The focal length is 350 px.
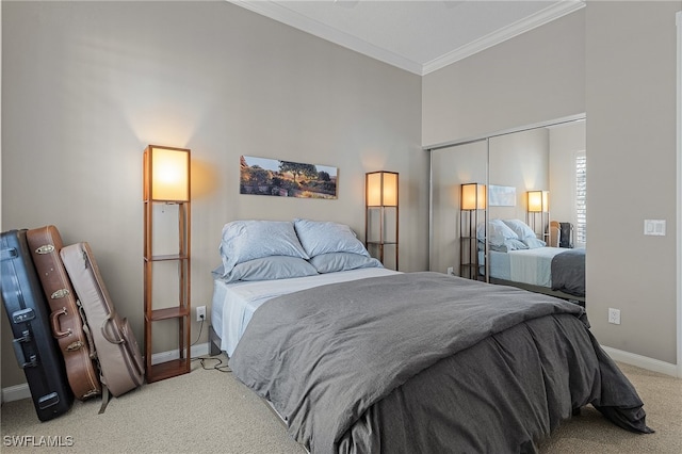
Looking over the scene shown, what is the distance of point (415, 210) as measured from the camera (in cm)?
458

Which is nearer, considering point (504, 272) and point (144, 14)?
point (144, 14)

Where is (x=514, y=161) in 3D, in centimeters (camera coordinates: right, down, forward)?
(188, -71, 376)

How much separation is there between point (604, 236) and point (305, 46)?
3265 millimetres

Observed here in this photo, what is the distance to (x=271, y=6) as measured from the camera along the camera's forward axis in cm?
323

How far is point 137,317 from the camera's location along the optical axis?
8.73ft

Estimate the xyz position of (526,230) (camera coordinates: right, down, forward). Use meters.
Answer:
(1.97, 0.04, 3.65)

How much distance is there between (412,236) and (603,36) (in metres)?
2.69

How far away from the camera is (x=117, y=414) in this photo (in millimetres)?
2025

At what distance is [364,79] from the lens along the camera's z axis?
13.3 ft

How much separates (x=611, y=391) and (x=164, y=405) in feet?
8.27

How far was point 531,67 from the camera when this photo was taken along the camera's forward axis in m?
3.52

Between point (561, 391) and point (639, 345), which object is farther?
point (639, 345)

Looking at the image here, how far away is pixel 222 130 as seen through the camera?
304 cm

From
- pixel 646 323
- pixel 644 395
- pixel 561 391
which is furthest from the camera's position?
pixel 646 323

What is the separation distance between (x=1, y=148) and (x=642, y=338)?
467cm

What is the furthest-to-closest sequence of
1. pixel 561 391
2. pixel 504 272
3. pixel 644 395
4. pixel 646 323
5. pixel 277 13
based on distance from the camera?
pixel 504 272
pixel 277 13
pixel 646 323
pixel 644 395
pixel 561 391

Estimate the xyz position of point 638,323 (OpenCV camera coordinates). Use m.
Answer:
(2.31, 0.75, 2.68)

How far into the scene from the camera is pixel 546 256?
343cm

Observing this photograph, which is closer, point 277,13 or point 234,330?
point 234,330

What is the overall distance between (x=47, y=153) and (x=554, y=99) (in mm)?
4224

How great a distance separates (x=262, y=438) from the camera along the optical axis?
1807 mm

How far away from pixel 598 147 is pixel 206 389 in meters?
3.57
